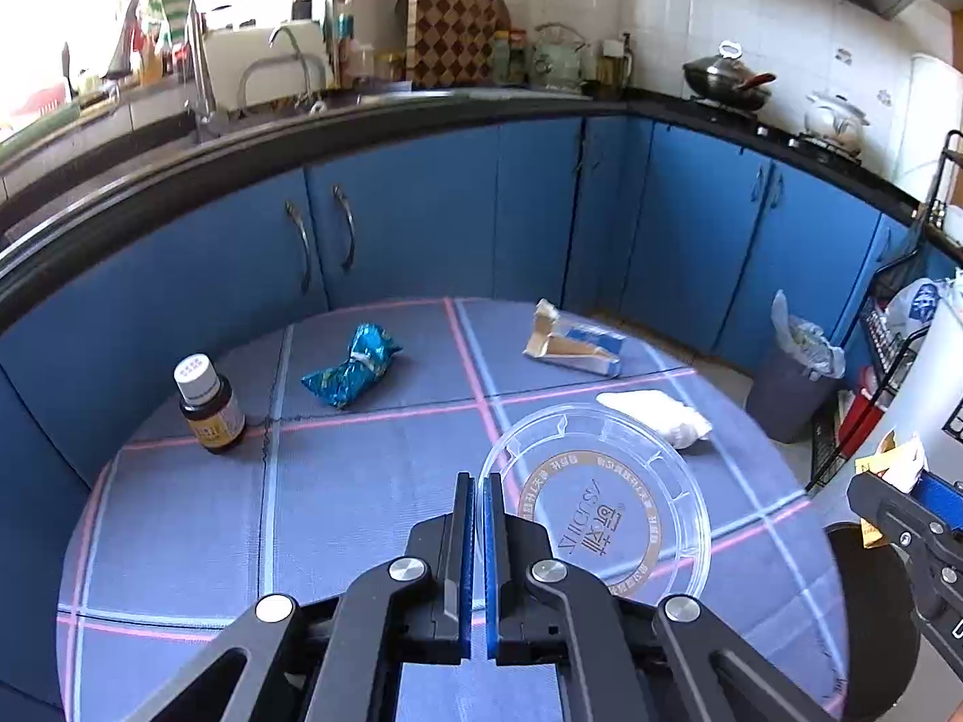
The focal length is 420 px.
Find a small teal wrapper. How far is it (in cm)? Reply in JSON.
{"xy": [338, 385], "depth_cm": 31.4}
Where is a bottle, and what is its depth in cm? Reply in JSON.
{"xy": [208, 404], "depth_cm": 25.6}
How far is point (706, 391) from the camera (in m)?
0.34
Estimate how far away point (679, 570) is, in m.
0.13
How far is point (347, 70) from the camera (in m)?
0.76
